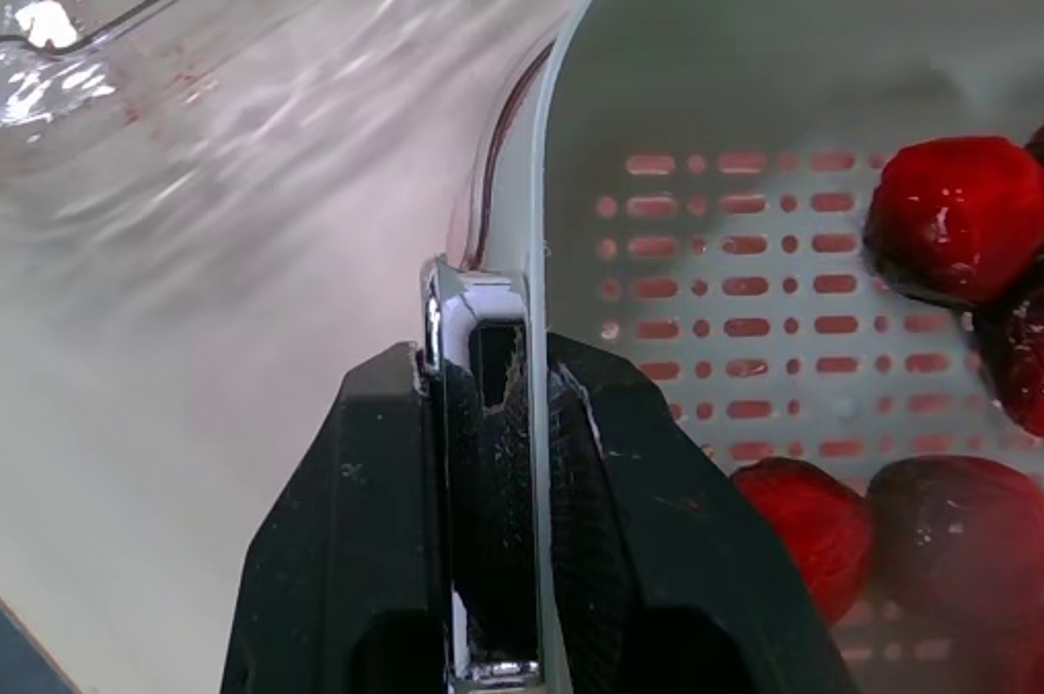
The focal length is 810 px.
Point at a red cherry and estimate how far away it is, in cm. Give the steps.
Position in the image: (964, 206)
Edge pixels: (932, 301), (987, 136)
Size in the image = √((987 − 932)² + (301 − 136)²) = 174 px
Actual size ≈ 2.9 cm
Distance = focal length × actual size / size in the image = 810 × 2.9 / 174 = 13.5 cm
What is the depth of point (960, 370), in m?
0.15
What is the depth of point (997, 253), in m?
0.13
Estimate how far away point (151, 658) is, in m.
0.20
